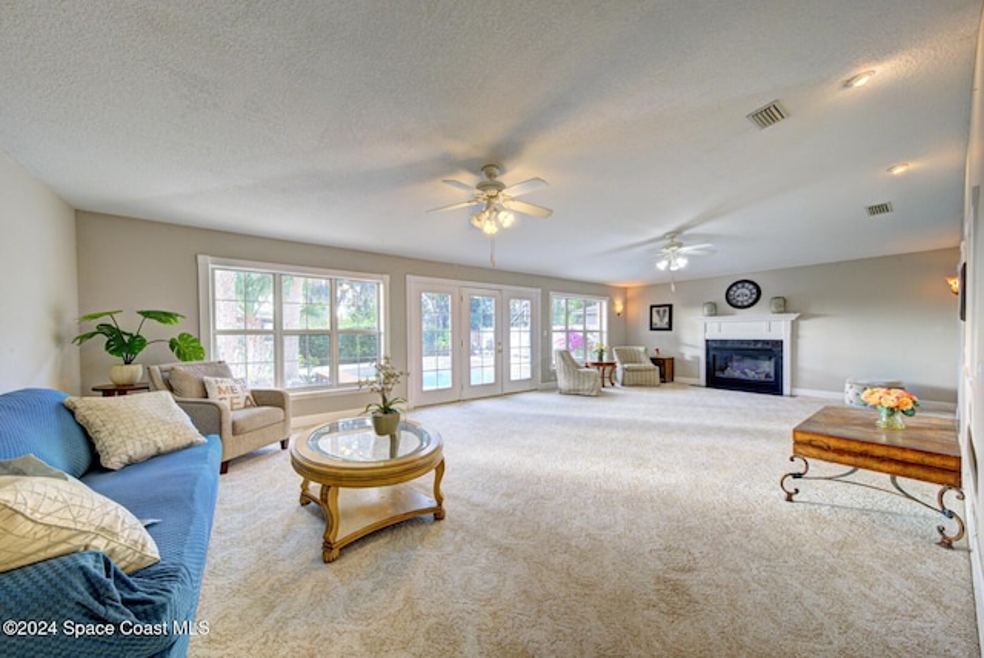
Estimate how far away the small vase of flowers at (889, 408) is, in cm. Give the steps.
Opposite edges: (862, 400), (917, 400)
True span ~ 36.1 cm
Apparent span = 917 - 862 = 55 px
Focal length ~ 370 px
Depth = focal length * true span / apparent span = 370 * 36.1 / 55 = 242.9 cm
